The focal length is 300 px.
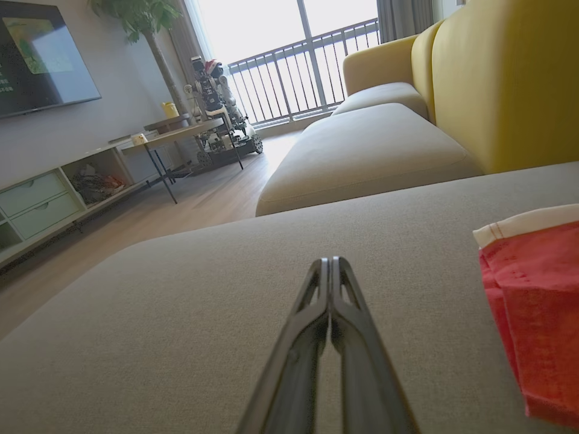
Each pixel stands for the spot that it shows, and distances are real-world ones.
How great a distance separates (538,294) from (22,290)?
2269mm

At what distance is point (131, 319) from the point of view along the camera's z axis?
1.195 ft

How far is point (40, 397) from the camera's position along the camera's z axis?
30.3 centimetres

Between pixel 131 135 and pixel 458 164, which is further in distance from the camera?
pixel 131 135

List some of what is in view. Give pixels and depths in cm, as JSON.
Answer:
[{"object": "TV console", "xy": [29, 205], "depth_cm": 199.1}]

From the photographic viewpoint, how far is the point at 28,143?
2359 millimetres

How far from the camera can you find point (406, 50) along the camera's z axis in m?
2.499

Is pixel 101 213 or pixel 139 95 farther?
pixel 139 95

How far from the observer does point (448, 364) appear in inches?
7.38

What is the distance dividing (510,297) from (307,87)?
4239mm

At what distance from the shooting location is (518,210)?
0.309 m

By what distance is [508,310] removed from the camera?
0.153 meters

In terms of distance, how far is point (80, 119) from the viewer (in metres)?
2.767

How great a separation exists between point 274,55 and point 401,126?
3.525m

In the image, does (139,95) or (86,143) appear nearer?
(86,143)

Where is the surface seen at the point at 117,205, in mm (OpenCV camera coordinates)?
(-1575, -100, 2949)

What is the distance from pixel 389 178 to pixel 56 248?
2.476m

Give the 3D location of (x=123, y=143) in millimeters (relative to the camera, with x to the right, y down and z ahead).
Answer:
(-1326, -583, 2603)
